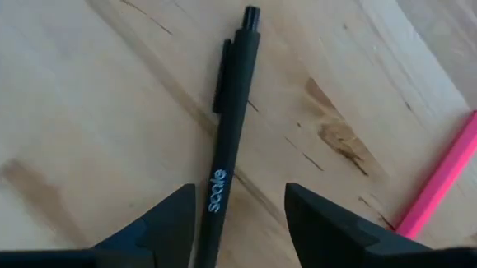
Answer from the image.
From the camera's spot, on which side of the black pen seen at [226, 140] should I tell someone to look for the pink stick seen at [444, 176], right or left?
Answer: right
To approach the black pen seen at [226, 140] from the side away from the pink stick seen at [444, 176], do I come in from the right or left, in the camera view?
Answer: left
